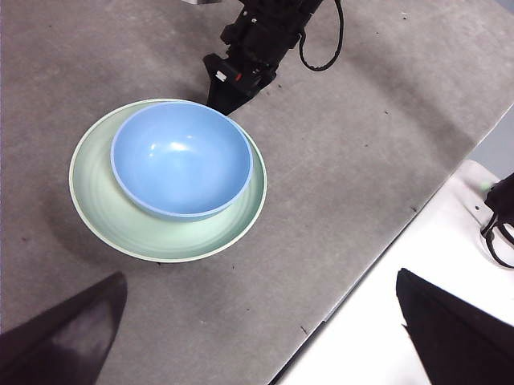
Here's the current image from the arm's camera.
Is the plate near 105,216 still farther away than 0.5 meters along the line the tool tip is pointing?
no
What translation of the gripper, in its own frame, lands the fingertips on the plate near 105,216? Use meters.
0.147 meters to the left, 0.069 meters down, 0.206 meters forward
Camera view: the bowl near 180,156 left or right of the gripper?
left
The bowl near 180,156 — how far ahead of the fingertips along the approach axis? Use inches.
11.1 inches
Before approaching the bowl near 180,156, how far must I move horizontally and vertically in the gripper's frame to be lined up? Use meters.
0.091 meters to the left, 0.031 meters down
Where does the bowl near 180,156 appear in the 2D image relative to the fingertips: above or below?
above
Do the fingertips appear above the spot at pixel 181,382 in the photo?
yes
